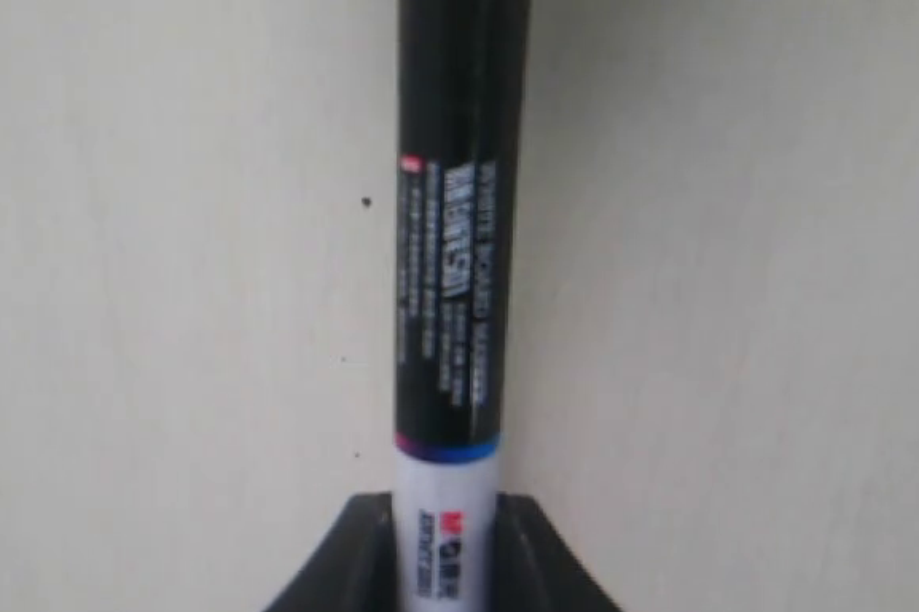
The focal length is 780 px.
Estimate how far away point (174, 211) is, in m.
0.142
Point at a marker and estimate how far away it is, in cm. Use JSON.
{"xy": [461, 45], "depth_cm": 7.7}
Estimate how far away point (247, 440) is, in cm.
15.3
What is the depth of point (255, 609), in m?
0.169
